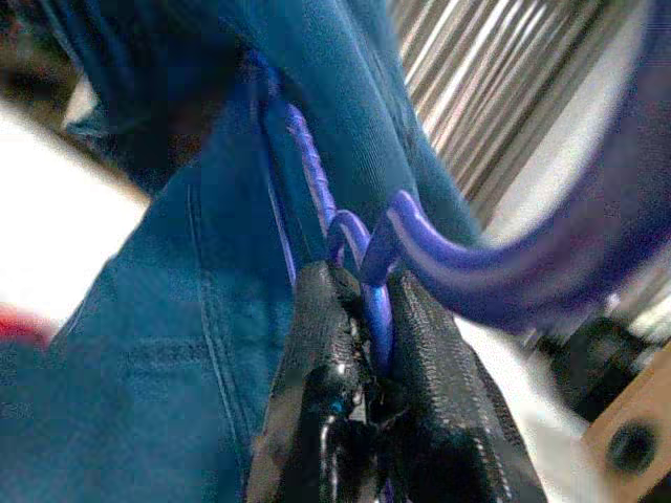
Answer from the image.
<question>distance point <284, 375> and point <512, 432>
Measure in millimetres. Format: JSON</question>
<answer>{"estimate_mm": 34}</answer>
<question>What's the distance from my viewpoint to point <408, 299>, in millimetres? Format: JSON</question>
<answer>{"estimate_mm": 71}</answer>
<question>Depth estimate for point <649, 191>, please. Measure in millimetres. Format: JSON</question>
<answer>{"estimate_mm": 54}</answer>
<question>Tell me the distance from the viewpoint to point <433, 333>. Measure in millimetres. Format: JSON</question>
<answer>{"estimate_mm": 66}</answer>
